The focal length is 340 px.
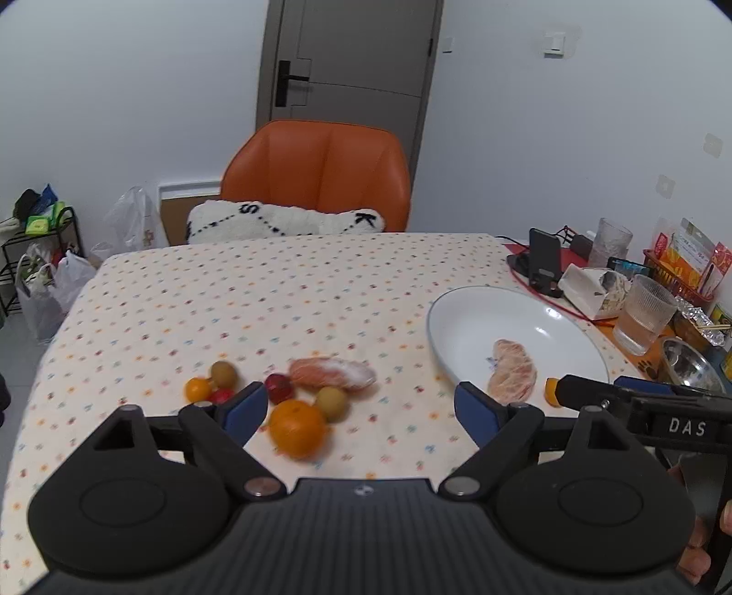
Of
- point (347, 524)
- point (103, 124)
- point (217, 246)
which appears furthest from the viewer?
point (103, 124)

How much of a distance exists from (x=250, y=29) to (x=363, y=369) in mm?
1640

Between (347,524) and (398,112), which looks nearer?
(347,524)

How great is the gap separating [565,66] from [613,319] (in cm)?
92.3

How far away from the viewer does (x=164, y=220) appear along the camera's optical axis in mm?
1407

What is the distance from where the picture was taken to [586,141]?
80.1cm

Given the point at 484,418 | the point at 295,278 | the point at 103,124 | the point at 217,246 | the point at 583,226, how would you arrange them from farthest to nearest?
the point at 103,124, the point at 583,226, the point at 217,246, the point at 295,278, the point at 484,418

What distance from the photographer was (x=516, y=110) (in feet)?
3.43

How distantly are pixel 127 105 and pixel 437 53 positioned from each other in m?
1.57

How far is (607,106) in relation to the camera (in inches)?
27.07

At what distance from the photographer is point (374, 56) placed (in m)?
1.36

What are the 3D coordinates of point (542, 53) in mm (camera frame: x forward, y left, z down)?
(840, -640, -905)

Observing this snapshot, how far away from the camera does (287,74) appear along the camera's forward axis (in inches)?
51.04

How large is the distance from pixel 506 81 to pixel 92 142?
187.3cm

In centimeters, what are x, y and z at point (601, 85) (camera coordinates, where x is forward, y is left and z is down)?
(67.7, -72.4, -66.9)

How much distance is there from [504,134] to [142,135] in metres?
1.61

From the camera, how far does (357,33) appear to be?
4.146ft

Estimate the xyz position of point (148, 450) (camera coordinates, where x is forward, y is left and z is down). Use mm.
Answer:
(63, 51, 34)

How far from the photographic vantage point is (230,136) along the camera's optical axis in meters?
1.40

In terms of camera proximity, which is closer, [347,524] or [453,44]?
[347,524]

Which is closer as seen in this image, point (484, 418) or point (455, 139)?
point (484, 418)

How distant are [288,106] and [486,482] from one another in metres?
1.70

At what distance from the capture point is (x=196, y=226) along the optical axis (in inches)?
28.31
